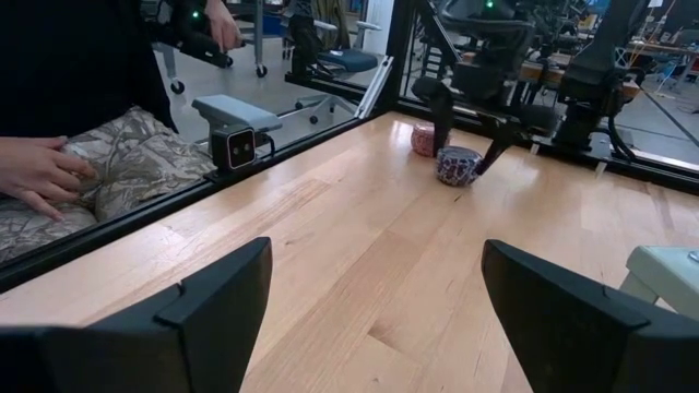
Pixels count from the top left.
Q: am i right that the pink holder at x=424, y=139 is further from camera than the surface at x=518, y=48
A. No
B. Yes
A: B
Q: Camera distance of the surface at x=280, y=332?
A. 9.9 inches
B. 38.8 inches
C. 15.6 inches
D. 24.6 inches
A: A
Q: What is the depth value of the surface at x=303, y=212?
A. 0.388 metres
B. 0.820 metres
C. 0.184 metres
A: A
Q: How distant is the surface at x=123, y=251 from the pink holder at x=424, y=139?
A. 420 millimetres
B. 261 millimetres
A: A
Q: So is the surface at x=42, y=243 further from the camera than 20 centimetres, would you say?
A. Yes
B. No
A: A
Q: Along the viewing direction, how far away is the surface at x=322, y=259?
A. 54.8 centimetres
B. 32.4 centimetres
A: B
